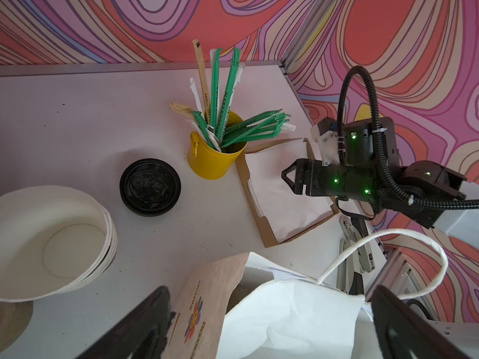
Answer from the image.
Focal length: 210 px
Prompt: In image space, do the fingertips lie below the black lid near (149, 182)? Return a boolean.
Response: True.

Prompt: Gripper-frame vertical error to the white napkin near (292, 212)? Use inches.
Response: Shift 7.4 inches down.

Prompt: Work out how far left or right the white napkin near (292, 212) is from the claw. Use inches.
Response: It's 2.1 inches right.

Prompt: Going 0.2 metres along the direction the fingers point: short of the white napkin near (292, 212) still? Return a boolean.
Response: True

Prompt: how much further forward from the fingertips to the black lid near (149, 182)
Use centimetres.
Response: 26.2 centimetres along the approach axis.

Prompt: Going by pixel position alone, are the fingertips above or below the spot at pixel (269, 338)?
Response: In the frame, the fingertips are above the spot at pixel (269, 338).

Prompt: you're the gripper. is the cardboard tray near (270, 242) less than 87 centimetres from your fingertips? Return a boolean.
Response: True

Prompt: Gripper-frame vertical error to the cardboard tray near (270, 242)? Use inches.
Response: It's 8.6 inches down.

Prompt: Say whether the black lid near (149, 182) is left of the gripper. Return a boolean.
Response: True

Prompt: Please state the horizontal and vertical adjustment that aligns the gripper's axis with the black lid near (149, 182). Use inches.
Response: The gripper should go 8.4 inches left and 3.0 inches down.

